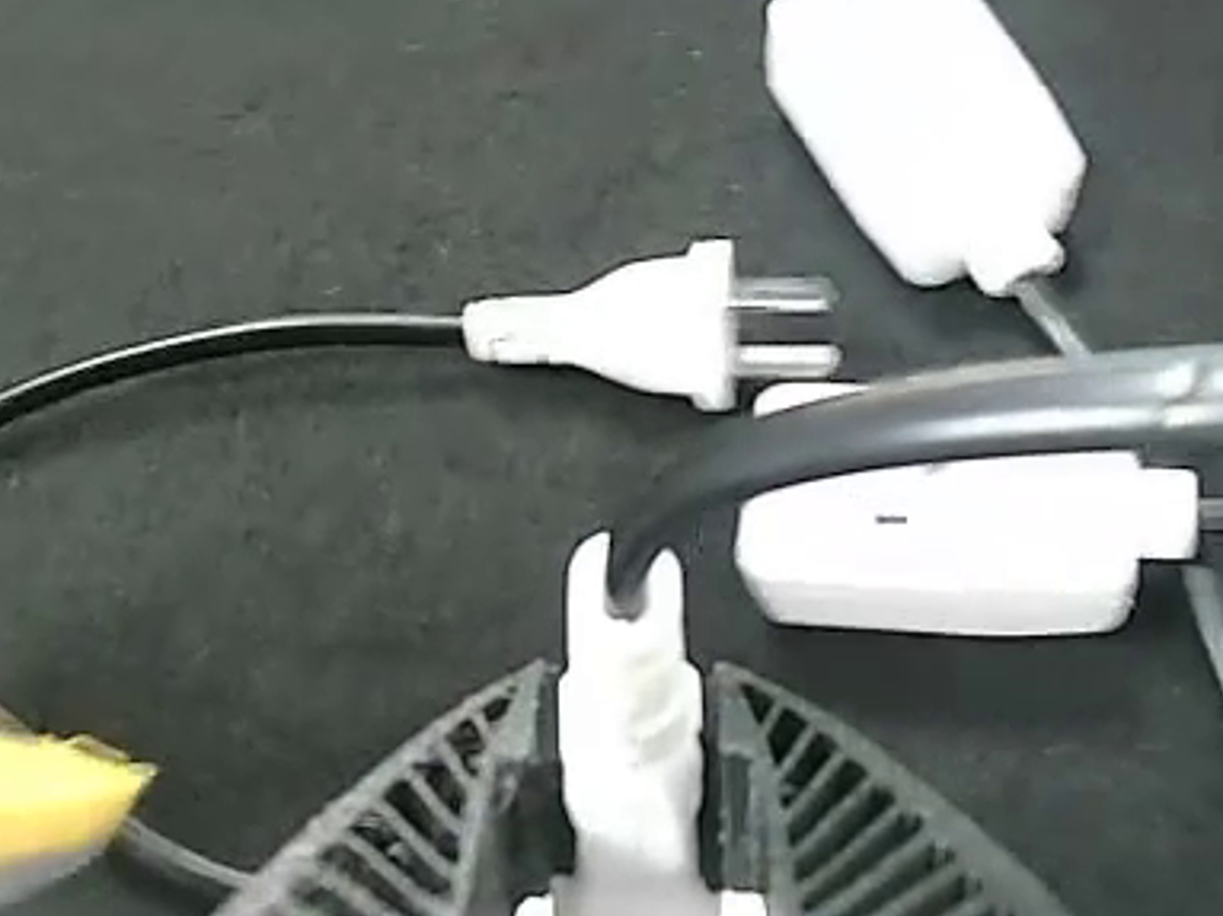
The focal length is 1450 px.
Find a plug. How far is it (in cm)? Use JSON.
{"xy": [627, 777], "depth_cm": 12.3}
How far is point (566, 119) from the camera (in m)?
0.254
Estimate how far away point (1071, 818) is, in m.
0.190
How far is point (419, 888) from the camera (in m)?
0.104
